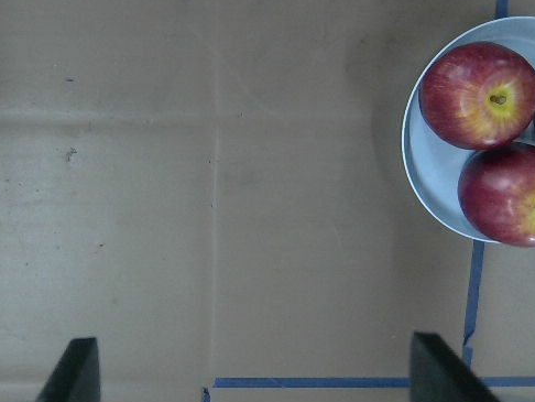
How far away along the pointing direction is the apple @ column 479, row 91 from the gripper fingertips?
200 millimetres.

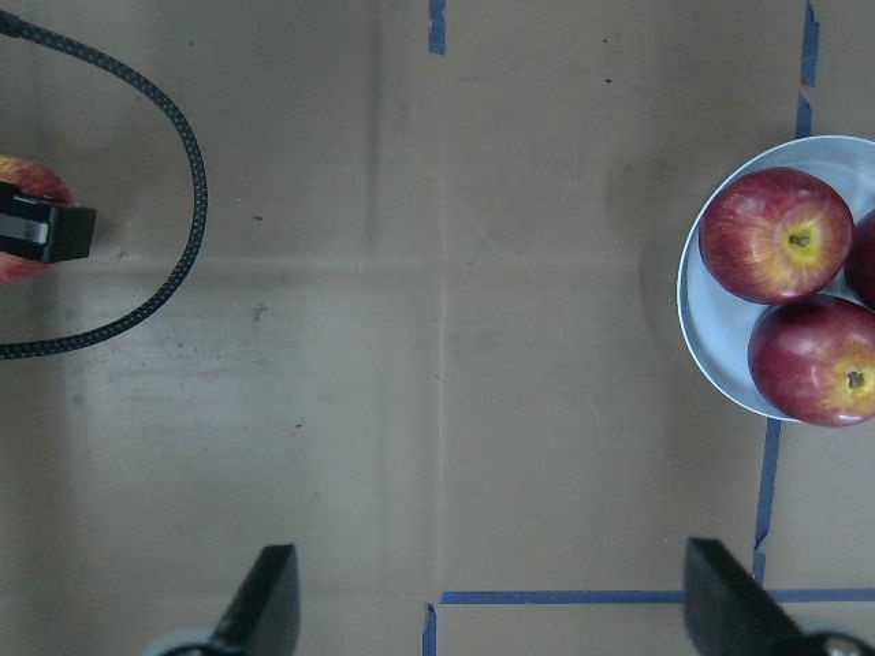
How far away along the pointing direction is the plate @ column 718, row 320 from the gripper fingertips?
258 millimetres.

